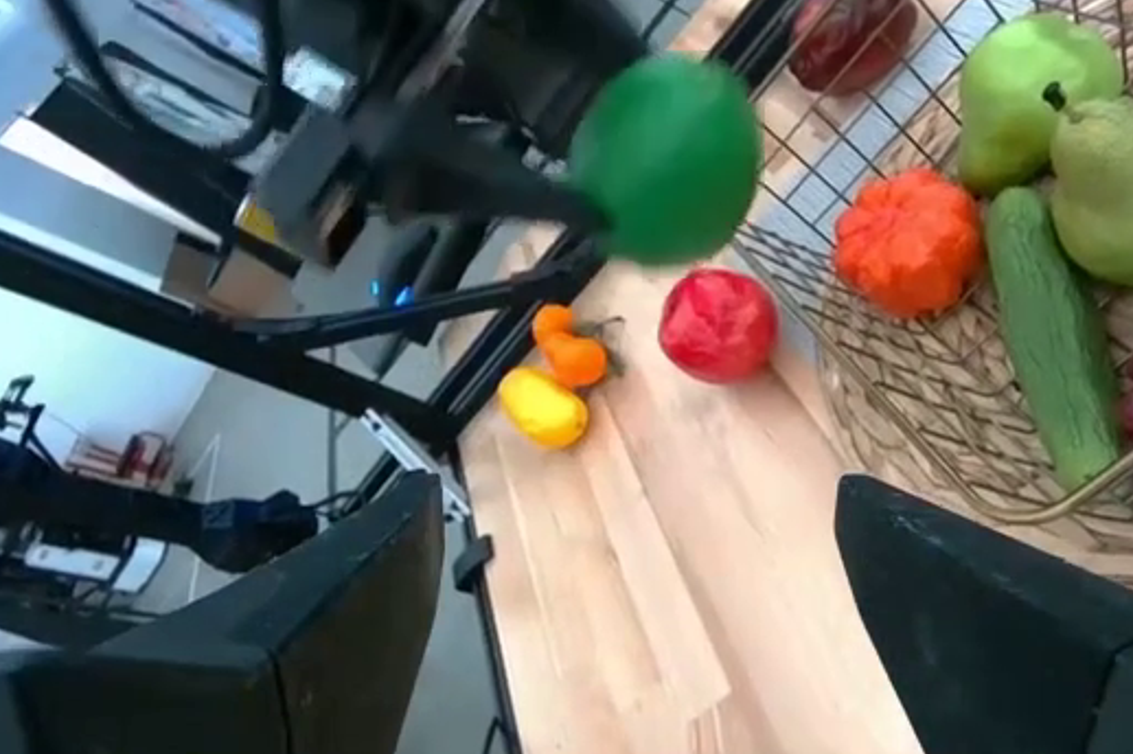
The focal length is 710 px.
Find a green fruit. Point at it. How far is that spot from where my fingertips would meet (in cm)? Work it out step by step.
Where the fingertips would meet: pixel (651, 502), depth ~ 10.9 cm
Green fruit: pixel (665, 147), depth ~ 22.1 cm
Forward = object depth - fingertip depth = 22.1 - 10.9 = 11.2 cm
Right of the fingertips ~ 1.5 cm
Down from the fingertips ~ -9.2 cm
Distance = sqrt(forward**2 + right**2 + down**2) = sqrt(11.2**2 + 1.5**2 + (-9.2)**2) = 14.6 cm
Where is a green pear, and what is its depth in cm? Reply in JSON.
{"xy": [1039, 49], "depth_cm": 34.5}
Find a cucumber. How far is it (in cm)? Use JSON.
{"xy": [1050, 316], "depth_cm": 32.4}
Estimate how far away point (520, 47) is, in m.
0.278
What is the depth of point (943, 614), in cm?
8.1
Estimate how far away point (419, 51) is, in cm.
24.0
